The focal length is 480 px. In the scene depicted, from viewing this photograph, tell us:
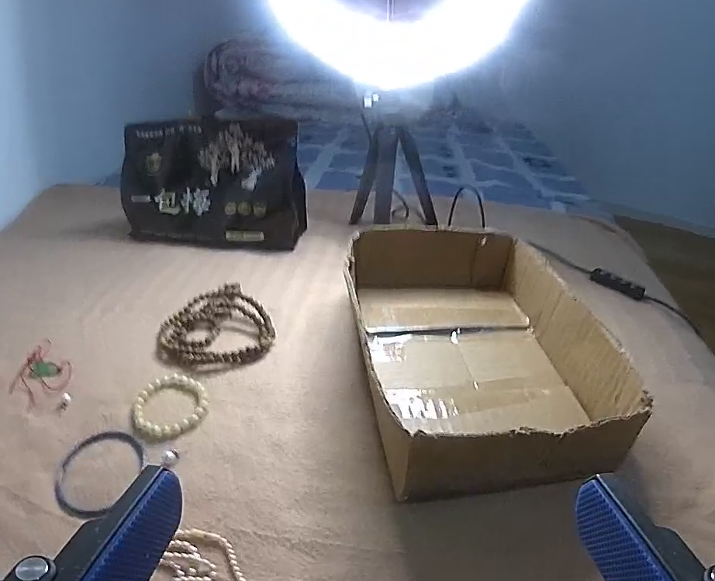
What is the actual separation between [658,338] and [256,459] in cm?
40.4

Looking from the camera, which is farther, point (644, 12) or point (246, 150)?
point (644, 12)

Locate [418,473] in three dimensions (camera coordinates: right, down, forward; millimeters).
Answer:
(33, 99, 244)

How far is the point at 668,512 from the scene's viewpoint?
0.243 m

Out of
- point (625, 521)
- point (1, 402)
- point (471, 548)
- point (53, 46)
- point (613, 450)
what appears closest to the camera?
point (625, 521)

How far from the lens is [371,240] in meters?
0.450

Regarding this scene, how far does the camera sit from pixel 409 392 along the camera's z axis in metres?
0.340

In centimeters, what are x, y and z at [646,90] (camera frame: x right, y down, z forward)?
(109.1, -79.7, 147.6)

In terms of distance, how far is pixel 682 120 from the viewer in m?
1.501

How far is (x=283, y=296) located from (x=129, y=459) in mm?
227

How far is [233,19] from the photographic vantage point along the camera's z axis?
1353mm

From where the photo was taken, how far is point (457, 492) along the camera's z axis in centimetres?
26.1

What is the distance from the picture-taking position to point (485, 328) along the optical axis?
0.414 metres

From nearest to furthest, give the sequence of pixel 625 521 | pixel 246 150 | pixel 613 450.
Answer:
pixel 625 521
pixel 613 450
pixel 246 150

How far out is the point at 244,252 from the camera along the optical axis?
0.549 metres

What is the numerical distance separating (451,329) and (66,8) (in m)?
0.871

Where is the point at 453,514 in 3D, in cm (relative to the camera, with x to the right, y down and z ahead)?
(5.6, 13.1, 25.5)

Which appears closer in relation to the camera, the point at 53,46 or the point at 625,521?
the point at 625,521

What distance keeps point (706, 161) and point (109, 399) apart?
7.036 ft

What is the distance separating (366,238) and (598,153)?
5.209 ft

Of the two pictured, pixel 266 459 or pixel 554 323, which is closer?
pixel 266 459

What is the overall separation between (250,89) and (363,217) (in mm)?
793

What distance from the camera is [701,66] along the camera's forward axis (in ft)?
4.492
